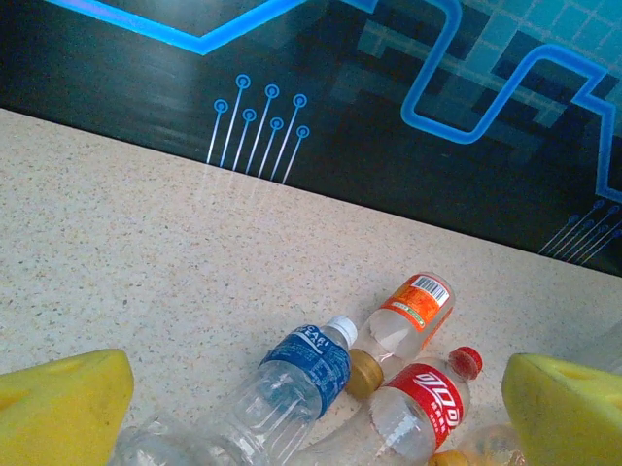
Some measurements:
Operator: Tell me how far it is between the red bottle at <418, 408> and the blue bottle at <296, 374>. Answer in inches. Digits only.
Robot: 3.9
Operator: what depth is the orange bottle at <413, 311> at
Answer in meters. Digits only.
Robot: 0.364
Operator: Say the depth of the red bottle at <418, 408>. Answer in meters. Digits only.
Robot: 0.285
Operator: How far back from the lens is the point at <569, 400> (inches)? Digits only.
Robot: 2.8
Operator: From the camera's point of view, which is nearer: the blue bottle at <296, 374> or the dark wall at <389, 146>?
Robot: blue bottle
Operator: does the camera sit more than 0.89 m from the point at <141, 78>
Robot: no
